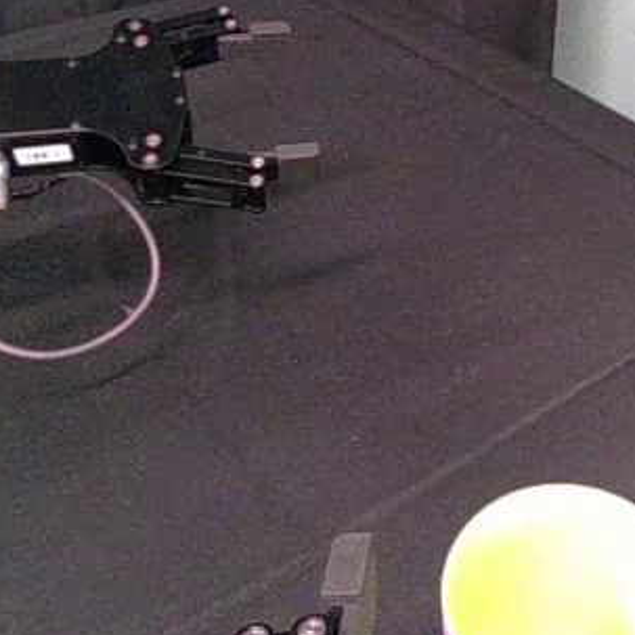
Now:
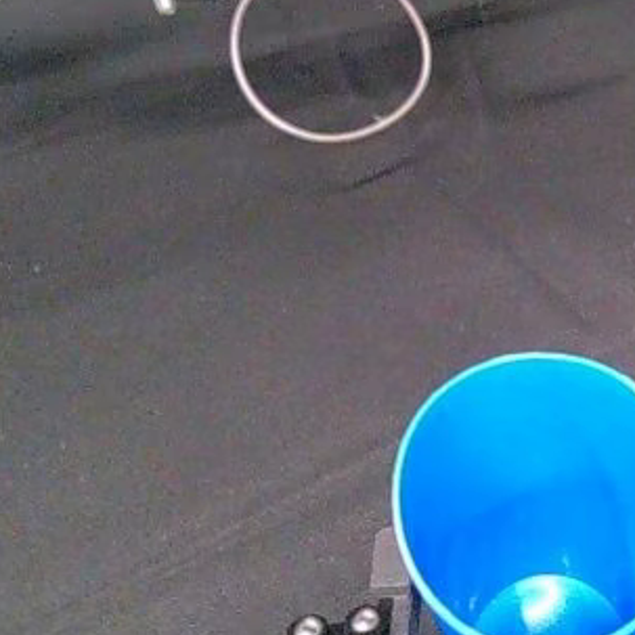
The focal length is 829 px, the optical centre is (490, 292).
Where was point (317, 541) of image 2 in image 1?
out of view
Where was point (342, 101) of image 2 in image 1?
[97, 289]
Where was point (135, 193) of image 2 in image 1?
out of view
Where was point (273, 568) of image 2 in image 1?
out of view
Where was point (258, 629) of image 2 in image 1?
out of view
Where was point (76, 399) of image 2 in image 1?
out of view
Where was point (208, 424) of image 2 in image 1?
out of view
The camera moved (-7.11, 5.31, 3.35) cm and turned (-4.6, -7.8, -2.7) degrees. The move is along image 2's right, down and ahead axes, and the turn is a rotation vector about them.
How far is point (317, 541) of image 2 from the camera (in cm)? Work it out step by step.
Same point in image 1: out of view, so can't triangulate
Depth ≈ 25.0 cm
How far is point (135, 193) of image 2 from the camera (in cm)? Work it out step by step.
Same point in image 1: out of view, so can't triangulate
Depth ≈ 38.0 cm
